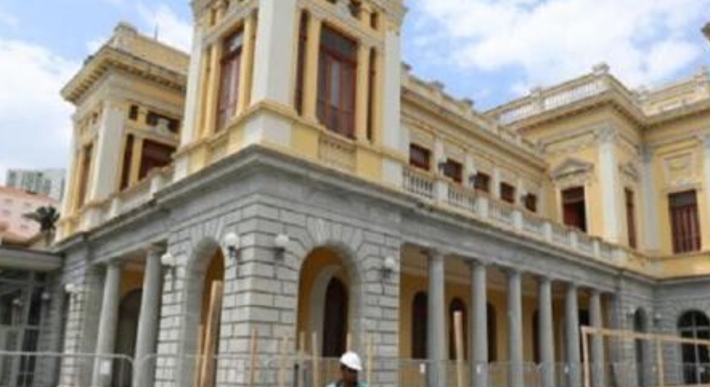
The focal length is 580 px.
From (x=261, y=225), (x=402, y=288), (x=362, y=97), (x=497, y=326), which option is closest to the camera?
(x=261, y=225)

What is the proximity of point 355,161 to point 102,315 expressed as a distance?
10.3m

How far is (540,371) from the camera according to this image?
49.5 feet

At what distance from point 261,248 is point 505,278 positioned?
1213 cm

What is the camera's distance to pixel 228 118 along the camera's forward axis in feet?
50.4

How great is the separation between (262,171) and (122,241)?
788 cm

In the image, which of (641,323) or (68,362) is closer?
(68,362)

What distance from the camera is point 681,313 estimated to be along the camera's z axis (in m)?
24.2

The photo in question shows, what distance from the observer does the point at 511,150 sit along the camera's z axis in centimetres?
2493

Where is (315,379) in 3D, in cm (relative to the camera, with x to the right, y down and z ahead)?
(-68, 331, 1016)

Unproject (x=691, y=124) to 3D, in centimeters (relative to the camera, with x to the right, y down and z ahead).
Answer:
(1529, -315, 2525)

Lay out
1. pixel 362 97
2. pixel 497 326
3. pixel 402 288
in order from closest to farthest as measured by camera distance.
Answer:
pixel 362 97, pixel 402 288, pixel 497 326

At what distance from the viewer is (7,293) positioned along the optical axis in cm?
2259

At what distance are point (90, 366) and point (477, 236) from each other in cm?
1301

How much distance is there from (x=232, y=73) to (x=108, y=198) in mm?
7132

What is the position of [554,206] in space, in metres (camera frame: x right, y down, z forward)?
(9.29, 0.60, 26.12)

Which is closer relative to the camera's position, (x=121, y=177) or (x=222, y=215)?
(x=222, y=215)

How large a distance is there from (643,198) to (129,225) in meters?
21.6

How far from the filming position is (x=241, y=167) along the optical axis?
1281 cm

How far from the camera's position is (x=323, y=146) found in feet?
46.4

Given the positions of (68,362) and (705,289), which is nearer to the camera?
(68,362)

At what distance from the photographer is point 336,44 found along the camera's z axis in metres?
15.7

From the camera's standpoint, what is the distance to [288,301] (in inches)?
479
